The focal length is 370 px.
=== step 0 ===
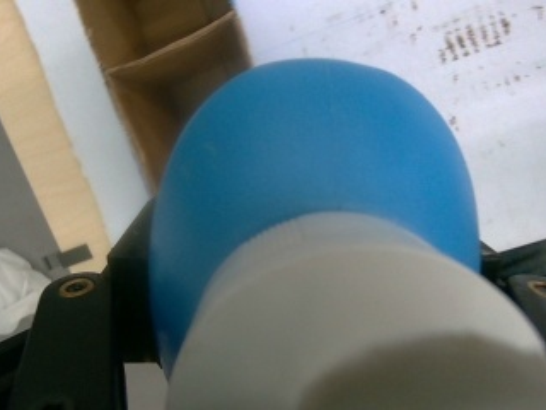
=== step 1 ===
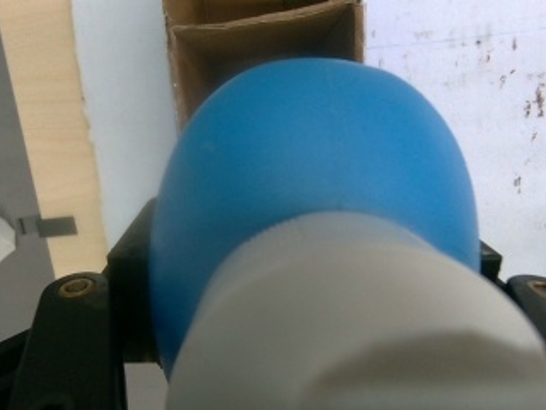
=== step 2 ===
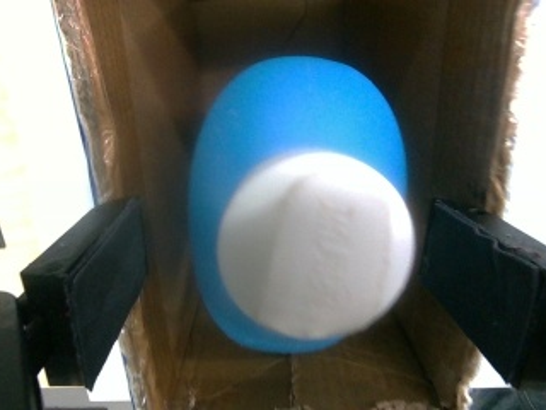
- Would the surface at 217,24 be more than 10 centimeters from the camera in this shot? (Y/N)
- Y
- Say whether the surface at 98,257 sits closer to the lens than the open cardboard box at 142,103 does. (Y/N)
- Y
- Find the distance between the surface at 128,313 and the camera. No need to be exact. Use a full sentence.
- By my estimate, the surface at 128,313 is 8 centimeters from the camera.
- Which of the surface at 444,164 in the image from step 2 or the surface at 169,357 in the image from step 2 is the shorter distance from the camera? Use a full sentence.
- The surface at 444,164 in the image from step 2 and the surface at 169,357 in the image from step 2 differ in depth, and the closer of them is the surface at 444,164 in the image from step 2.
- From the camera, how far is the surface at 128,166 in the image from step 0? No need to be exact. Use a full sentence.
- The picture puts the surface at 128,166 in the image from step 0 at a depth of 43 centimeters.
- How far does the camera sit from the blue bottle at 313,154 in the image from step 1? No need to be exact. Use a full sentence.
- The distance from the camera to the blue bottle at 313,154 in the image from step 1 is 8 centimeters.
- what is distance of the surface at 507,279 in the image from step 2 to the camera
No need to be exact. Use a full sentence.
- By my estimate, the surface at 507,279 in the image from step 2 is 7 centimeters from the camera.
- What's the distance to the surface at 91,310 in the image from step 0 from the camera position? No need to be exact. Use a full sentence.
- Measured from the camera, the surface at 91,310 in the image from step 0 is 8 centimeters away.
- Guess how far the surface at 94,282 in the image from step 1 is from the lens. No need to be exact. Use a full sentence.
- The camera sees the surface at 94,282 in the image from step 1 at a depth of 9 centimeters.
